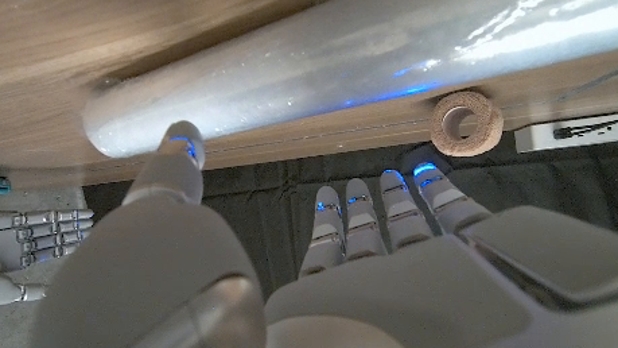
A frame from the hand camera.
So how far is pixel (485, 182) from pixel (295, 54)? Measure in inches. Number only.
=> 30.3
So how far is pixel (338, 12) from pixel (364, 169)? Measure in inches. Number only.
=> 27.8
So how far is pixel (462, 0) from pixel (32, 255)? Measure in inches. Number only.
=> 25.8
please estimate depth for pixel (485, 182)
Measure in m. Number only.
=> 0.768
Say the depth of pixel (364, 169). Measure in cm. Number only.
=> 81.7
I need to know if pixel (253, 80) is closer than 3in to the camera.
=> no
